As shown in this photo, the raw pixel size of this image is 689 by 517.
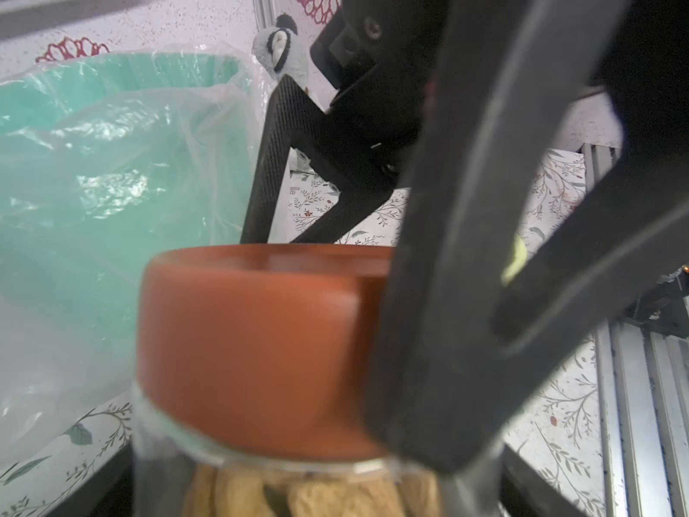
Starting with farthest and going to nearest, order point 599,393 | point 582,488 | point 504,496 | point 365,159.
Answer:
point 599,393, point 582,488, point 365,159, point 504,496

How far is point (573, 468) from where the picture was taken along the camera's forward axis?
0.928ft

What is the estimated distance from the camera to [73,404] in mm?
163

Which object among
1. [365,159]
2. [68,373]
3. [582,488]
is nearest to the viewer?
[365,159]

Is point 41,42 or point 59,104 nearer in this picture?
point 59,104

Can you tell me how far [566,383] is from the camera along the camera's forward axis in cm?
33.1

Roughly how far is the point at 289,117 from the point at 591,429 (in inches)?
15.22

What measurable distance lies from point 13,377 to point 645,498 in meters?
0.464

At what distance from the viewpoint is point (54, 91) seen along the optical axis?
0.230m

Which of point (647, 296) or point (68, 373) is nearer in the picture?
point (68, 373)

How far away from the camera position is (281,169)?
0.348 ft

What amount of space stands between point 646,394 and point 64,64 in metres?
0.632

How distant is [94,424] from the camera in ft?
0.933

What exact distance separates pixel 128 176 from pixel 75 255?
0.138 ft

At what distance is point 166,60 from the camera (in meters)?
0.245

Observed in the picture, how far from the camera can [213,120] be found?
0.137 meters

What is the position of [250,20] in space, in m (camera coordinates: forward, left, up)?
(0.663, 0.225, 0.529)

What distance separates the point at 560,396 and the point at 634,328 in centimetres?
14.5

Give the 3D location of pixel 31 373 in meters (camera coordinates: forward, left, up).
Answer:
(0.138, 0.164, -0.056)

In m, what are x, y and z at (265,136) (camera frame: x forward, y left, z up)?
(0.103, 0.030, 0.042)

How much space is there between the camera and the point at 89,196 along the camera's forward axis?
0.112 meters

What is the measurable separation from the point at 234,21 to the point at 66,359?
0.742m
